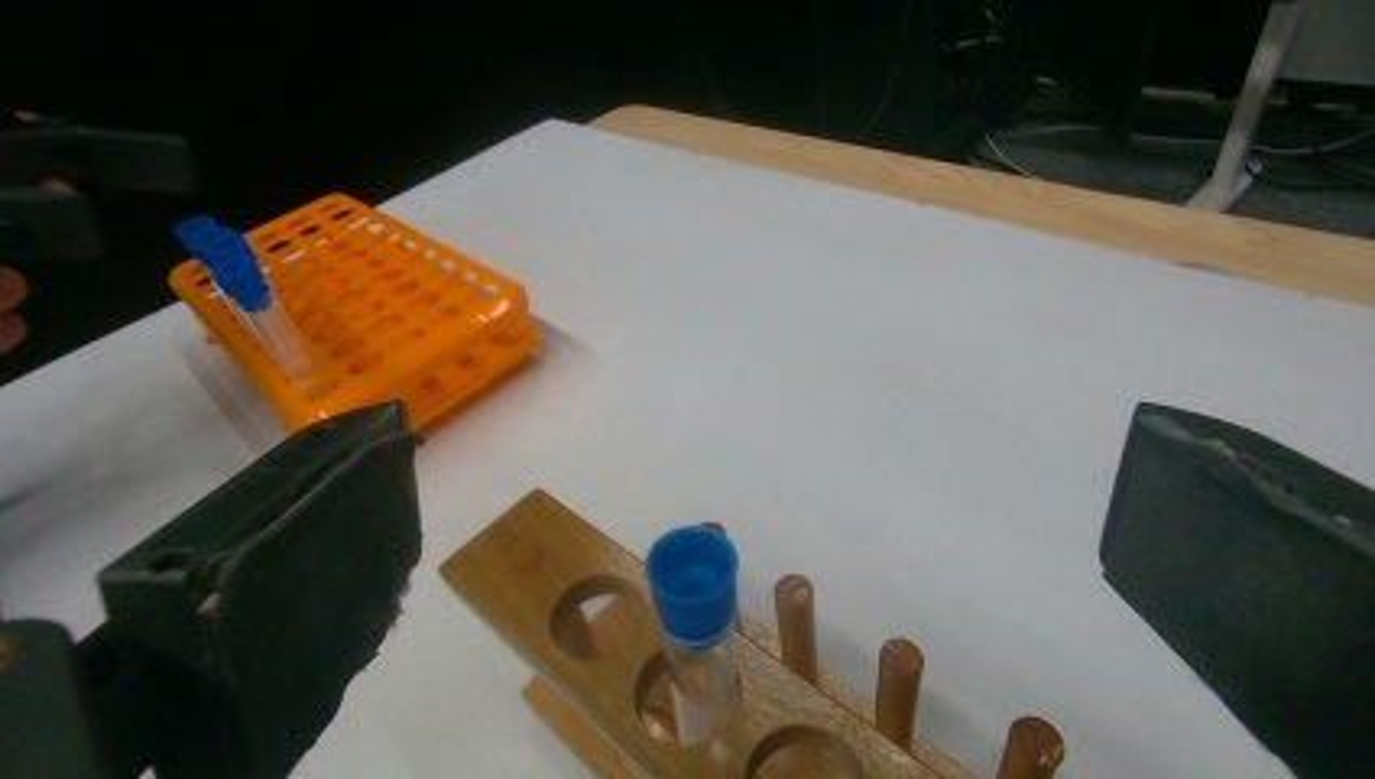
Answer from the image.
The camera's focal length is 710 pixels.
If the blue-capped test tube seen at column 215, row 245 were slid straight up to the top edge of the photo, would it still be in the right half?
Answer: no
Starting above the blue cap seen at column 689, row 559, does the gripper need to move left in the image to reach the blue-capped test tube?
Answer: yes
Does the blue cap seen at column 689, row 559 fail to be nearer the camera than the blue-capped test tube?
Answer: no
With x increasing rightward, is the step dx from the orange rack seen at column 413, row 319 to the image centre positive?
Answer: yes
If you rotated this photo by 180 degrees, would the blue-capped test tube be the higher of the two, compared with the blue cap seen at column 689, row 559?
Answer: no
